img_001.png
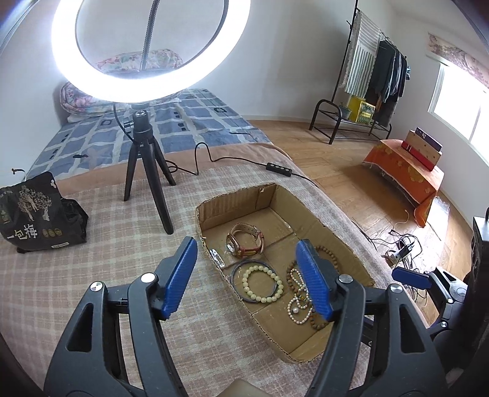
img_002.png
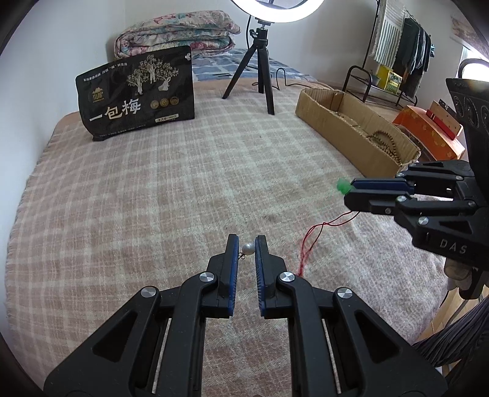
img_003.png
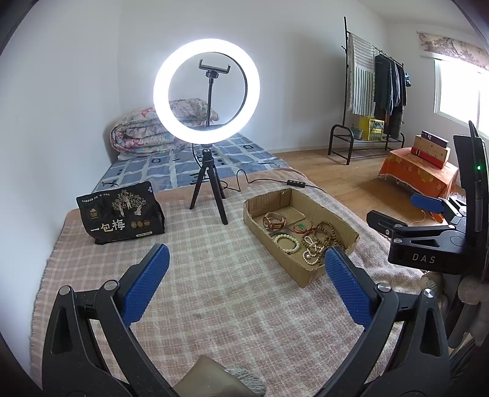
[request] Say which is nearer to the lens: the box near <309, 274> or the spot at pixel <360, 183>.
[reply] box near <309, 274>
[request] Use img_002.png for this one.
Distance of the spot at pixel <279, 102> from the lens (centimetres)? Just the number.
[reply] 42.8
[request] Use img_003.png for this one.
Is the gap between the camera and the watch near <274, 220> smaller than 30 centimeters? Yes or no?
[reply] No.
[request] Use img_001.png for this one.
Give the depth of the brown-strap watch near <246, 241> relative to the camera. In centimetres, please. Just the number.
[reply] 30.4
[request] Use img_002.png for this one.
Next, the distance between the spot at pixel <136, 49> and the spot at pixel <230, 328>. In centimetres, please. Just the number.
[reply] 120.7
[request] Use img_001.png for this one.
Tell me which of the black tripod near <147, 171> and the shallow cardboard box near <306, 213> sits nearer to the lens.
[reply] black tripod
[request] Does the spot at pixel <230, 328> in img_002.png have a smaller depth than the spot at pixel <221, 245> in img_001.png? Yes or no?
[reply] Yes.
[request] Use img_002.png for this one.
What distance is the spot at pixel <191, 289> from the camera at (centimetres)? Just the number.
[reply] 6.9
